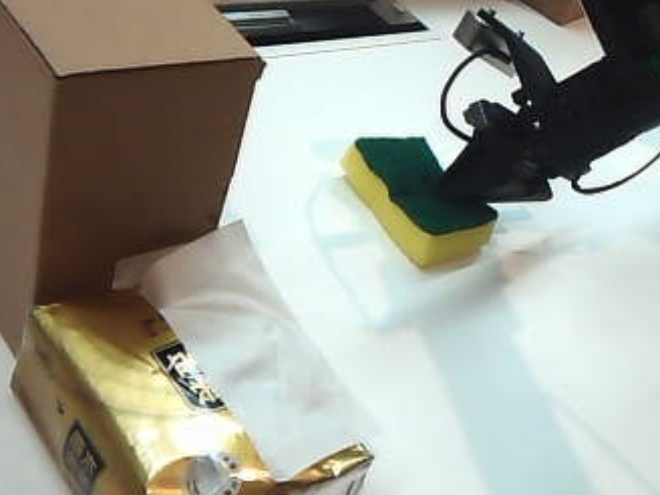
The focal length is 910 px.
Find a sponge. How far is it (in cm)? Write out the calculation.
Location: (417, 198)
Endpoints: (358, 139), (472, 256)
Size in pixels = sqrt((472 - 358)^2 + (256 - 139)^2) = 163 px
Physical size ≈ 11.6 cm
Distance from the camera = focal length * physical size / size in pixels = 910 * 11.6 / 163 = 64.8 cm
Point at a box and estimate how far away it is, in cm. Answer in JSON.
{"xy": [27, 59], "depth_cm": 34.9}
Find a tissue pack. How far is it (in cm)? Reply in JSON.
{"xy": [188, 447], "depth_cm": 36.6}
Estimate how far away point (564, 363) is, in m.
0.59
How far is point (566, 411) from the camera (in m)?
0.56
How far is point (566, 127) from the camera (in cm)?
58.1
